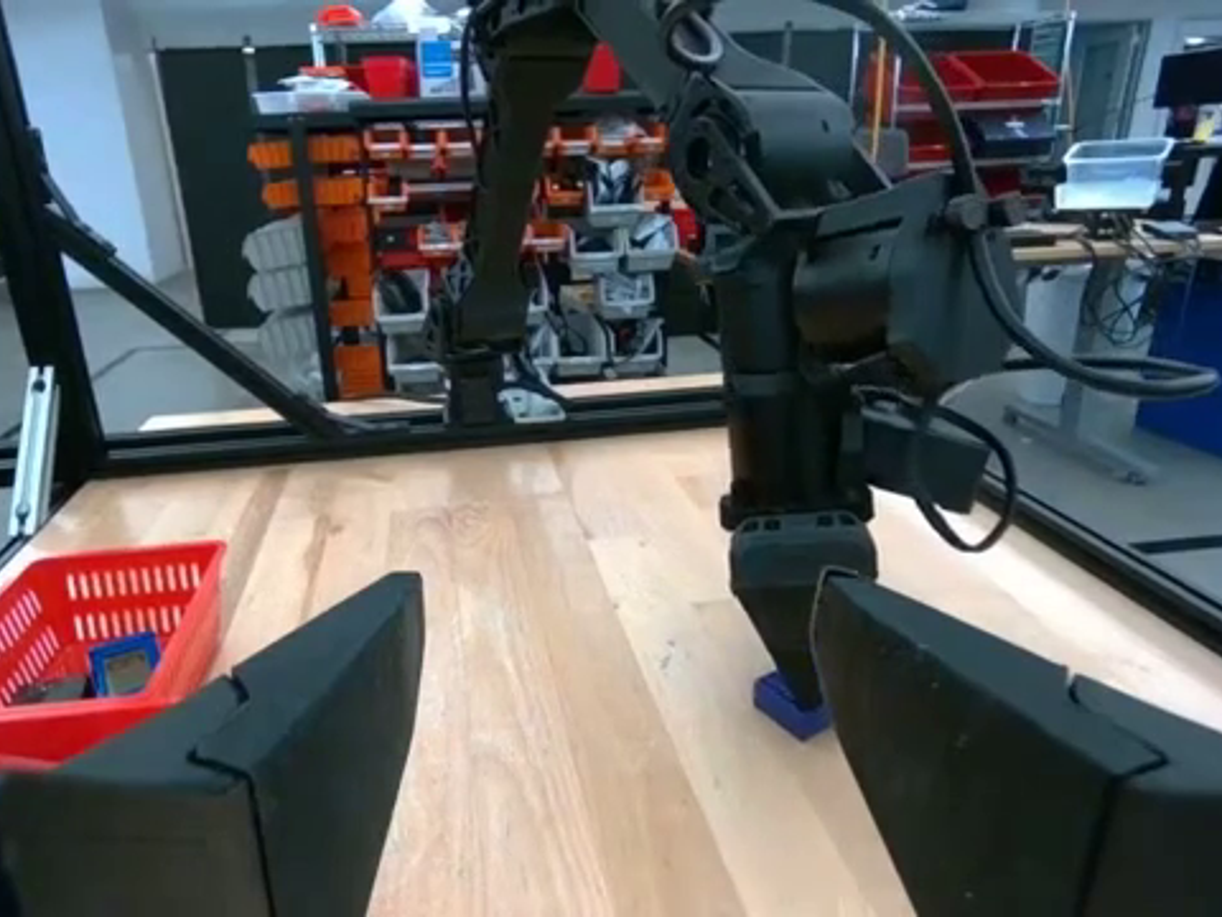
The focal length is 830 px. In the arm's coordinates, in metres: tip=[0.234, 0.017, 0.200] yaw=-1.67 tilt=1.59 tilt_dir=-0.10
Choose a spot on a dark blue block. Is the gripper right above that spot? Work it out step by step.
Dark blue block: at (800, 722)
Going straight down, the gripper lands: below the image
Gap right in the image ≈ 0.099 m
Gap up in the image ≈ 0.227 m
Image right, in the arm's axes = (cos(yaw), sin(yaw)) = (cos(-1.67), sin(-1.67)) = (-0.099, -0.995)
Image up, in the arm's axes = (-sin(yaw), cos(yaw)) = (0.995, -0.099)
Move = gap right × image right + gap up × image up = 0.099 × (-0.099, -0.995) + 0.227 × (0.995, -0.099) = (0.216, -0.121) m
Goal = tip + move = (0.234, 0.017) + (0.216, -0.121) = (0.450, -0.104) m
Length of the move = √(0.216² + (-0.121)²) = 0.248 m
Lined up (within 0.02 m)? 0.248 ≥ 0.02, so no
